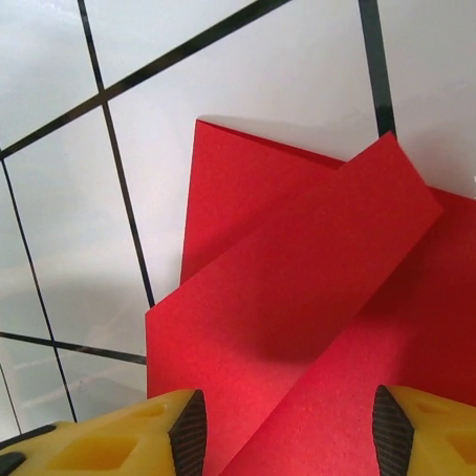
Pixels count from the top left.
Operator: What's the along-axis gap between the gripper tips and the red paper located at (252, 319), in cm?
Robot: In the gripper's forward direction, the gap from the tips to the red paper located at (252, 319) measures 2.2 cm.
